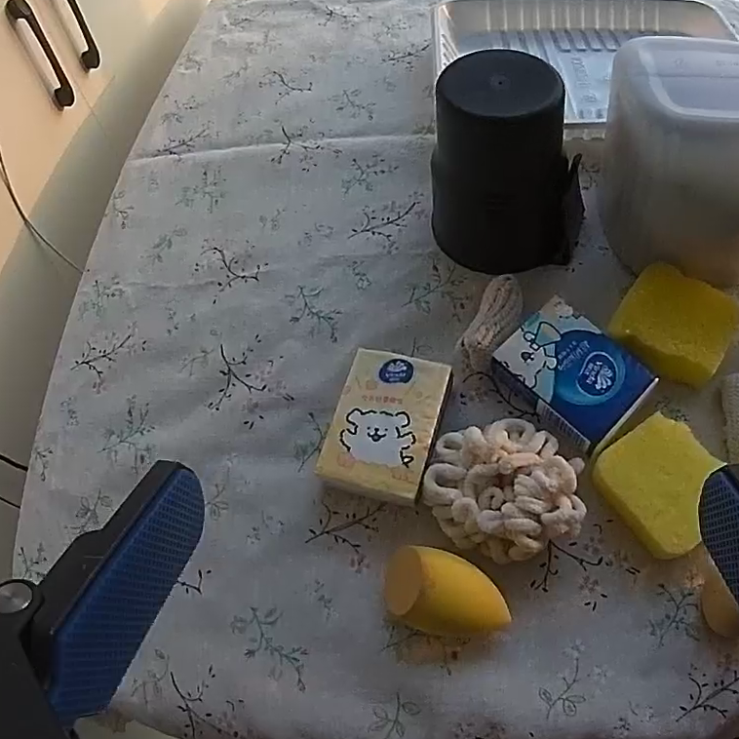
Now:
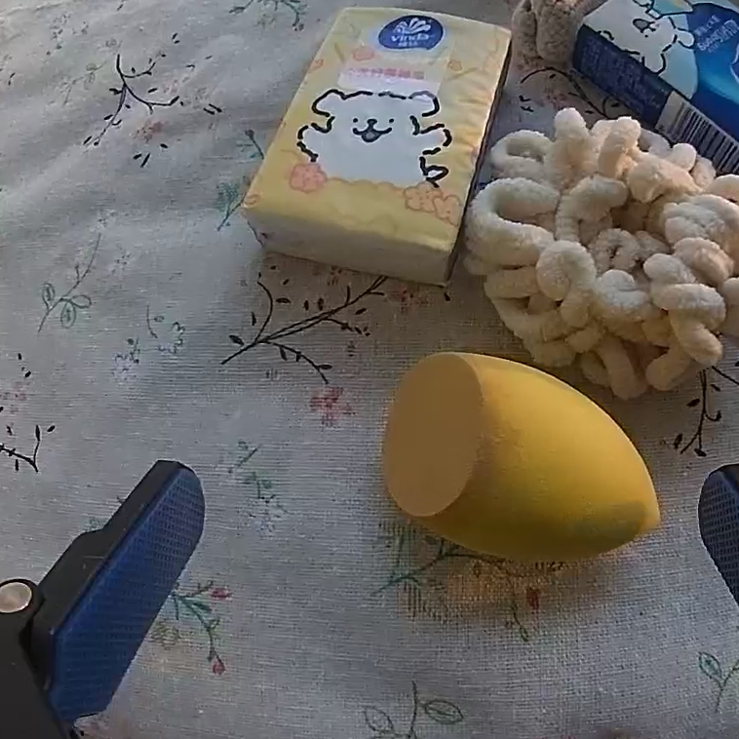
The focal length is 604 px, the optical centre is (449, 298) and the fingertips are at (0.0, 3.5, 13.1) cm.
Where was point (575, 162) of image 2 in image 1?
[475, 454]
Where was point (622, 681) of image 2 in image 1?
[496, 697]
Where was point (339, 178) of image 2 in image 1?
[361, 461]
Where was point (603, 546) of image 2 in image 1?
[487, 632]
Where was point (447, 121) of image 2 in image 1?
[414, 429]
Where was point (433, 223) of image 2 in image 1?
[405, 485]
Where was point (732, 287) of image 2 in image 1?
[545, 517]
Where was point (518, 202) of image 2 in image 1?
[444, 476]
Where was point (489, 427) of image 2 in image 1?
[424, 579]
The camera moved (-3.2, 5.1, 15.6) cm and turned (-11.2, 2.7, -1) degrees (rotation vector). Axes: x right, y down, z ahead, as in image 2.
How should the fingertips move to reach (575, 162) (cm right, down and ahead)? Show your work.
In image 1: (475, 454)
Lens distortion: too large to triangulate
Depth ~ 13.5 cm
Right of the camera = (x - centre x) * depth / focal length = (575 - 449) * 13.5 / 604 = 2.8 cm
Down from the camera = (y - centre y) * depth / focal length = (162 - 298) * 13.5 / 604 = -3.0 cm
Offset = (right, down, depth) - fingertips = (2.8, -3.0, 13.5) - (0.0, 3.5, 13.1) = (2.8, -6.5, 0.4) cm
Between the fingers? no
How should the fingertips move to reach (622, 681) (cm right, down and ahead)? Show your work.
In image 1: (496, 697)
Lens distortion: too large to triangulate
Depth ~ 11.5 cm
Right of the camera ~ 4.0 cm
Down from the camera ~ 8.9 cm
Offset = (right, down, depth) - fingertips = (4.0, 8.9, 11.5) - (0.0, 3.5, 13.1) = (4.0, 5.4, -1.6) cm
Between the fingers? no
